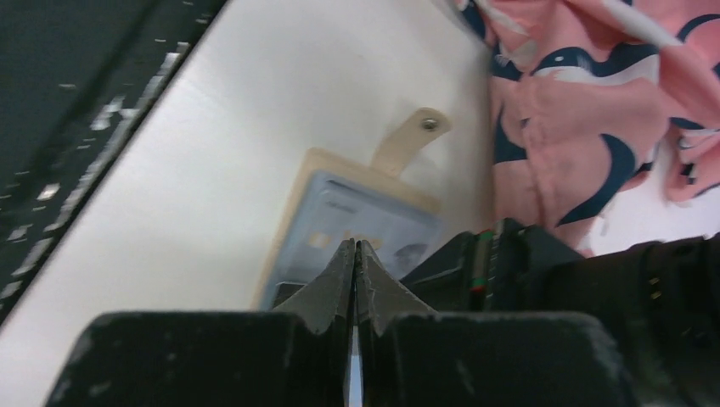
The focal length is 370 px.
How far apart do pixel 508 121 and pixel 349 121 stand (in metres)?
0.092

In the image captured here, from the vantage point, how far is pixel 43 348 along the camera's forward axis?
15.6 cm

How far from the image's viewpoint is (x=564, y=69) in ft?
0.608

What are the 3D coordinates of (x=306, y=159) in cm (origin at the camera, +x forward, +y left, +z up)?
(19.9, 2.8, 2.4)

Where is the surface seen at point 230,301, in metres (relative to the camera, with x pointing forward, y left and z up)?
(0.193, 0.067, -0.051)

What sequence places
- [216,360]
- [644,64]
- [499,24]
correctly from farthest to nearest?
[499,24] → [644,64] → [216,360]

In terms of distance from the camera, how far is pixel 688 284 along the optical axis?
0.364ft

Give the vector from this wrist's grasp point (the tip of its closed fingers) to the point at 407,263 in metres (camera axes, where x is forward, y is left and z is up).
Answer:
(0.088, -0.034, -0.021)

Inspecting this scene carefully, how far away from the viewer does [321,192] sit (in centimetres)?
19.5

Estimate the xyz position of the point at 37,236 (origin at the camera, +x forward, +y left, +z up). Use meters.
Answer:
(0.147, 0.130, -0.013)

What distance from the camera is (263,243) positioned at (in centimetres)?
19.6

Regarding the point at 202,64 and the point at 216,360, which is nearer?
the point at 216,360

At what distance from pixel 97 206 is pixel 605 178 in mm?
245

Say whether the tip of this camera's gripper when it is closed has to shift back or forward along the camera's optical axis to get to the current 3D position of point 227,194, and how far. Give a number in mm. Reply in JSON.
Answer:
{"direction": "forward", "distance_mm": 33}

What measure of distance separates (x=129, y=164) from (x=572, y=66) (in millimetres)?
217

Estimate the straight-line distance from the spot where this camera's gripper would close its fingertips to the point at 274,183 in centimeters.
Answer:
6.7

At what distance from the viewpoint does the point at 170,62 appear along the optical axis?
15.9 cm

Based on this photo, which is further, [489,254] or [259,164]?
[259,164]

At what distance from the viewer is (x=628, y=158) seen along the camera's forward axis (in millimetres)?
188

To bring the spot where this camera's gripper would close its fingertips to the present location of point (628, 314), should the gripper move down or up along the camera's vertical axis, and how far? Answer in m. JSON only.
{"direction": "down", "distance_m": 0.020}

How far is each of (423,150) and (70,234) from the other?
190mm

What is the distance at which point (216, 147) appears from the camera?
0.176m

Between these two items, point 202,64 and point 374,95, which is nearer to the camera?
point 202,64

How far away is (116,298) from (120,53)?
10.7 cm

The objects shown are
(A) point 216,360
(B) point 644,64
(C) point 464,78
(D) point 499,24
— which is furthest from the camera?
(C) point 464,78

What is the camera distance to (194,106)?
167 millimetres

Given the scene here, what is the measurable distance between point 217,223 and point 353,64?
11.2 centimetres
